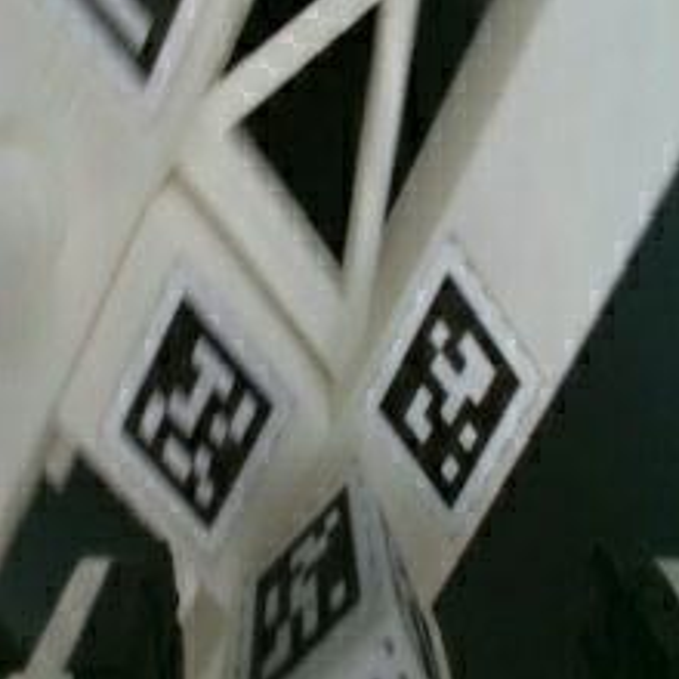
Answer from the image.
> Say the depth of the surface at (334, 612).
77 mm
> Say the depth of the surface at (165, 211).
91 mm
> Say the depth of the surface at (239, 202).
96 mm
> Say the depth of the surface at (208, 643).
106 mm
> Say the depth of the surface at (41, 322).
92 mm
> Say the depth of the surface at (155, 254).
92 mm
